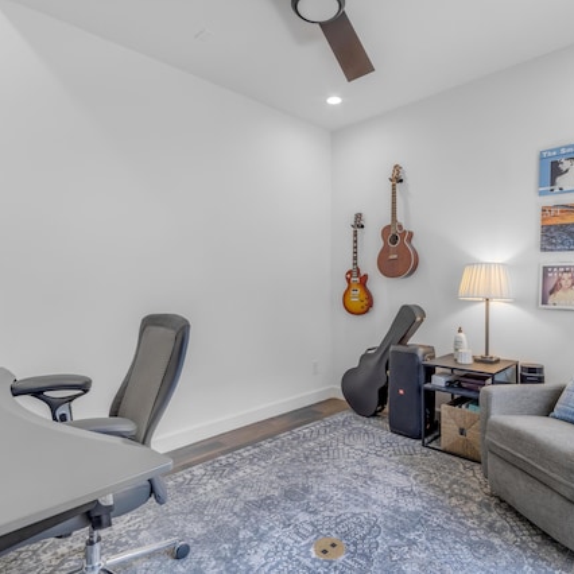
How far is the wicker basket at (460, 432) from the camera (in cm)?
257.0
